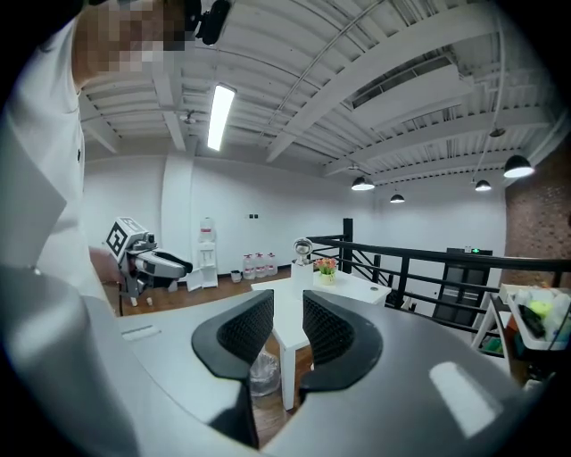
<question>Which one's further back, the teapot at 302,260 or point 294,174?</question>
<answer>point 294,174</answer>
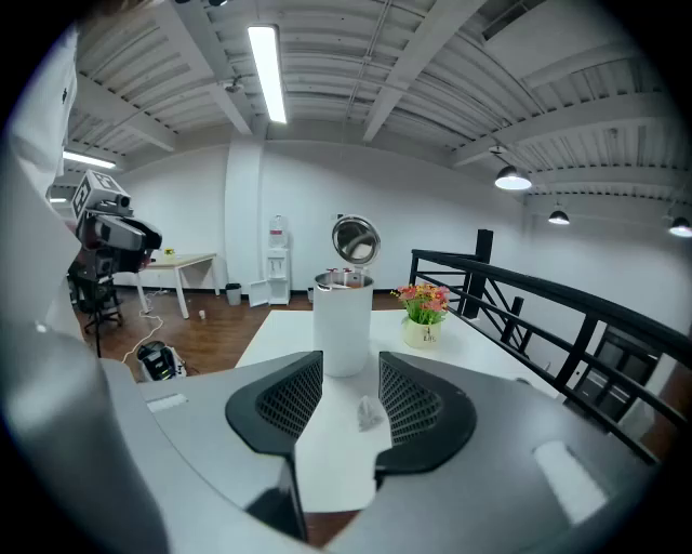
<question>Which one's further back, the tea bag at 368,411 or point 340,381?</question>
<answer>point 340,381</answer>
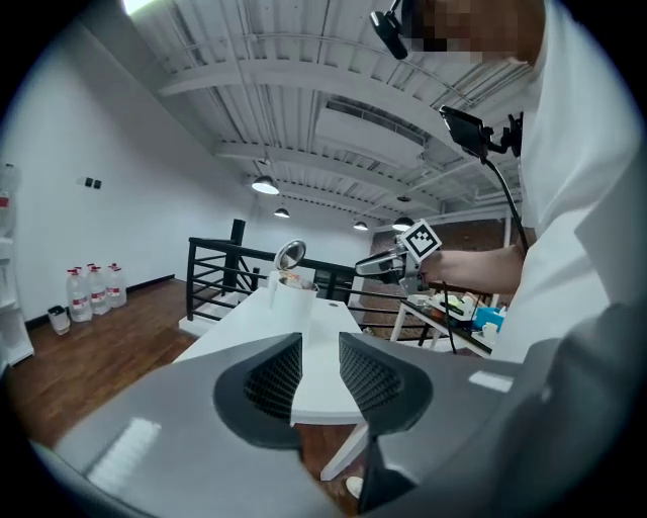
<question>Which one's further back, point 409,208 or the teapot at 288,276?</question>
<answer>point 409,208</answer>
